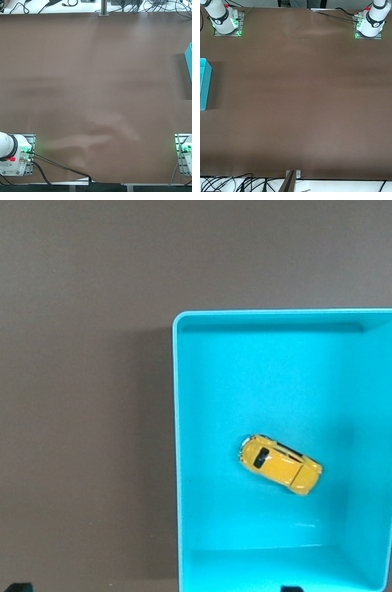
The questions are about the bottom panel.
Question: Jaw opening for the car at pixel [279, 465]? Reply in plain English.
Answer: About 0.046m.

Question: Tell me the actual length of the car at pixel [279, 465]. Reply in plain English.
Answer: Looks like 0.108m.

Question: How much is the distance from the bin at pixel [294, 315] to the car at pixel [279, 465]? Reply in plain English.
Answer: Roughly 0.182m.

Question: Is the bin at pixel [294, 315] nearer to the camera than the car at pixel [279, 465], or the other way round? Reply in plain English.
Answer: The bin.

